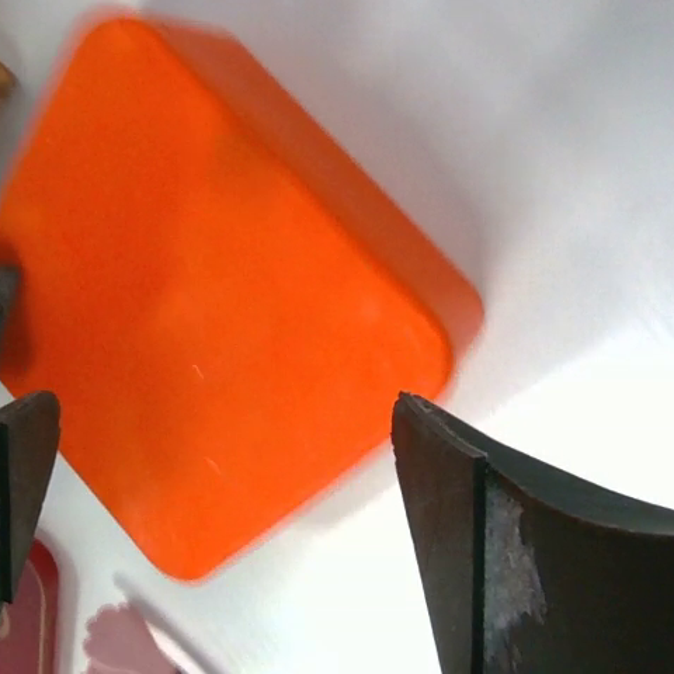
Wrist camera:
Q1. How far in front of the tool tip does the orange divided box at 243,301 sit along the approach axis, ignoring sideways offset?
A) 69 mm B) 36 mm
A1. A

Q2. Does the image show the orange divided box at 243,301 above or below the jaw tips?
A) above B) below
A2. A

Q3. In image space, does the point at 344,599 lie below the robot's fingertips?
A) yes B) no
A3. A

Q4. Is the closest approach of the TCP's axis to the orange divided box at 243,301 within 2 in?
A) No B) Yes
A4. B

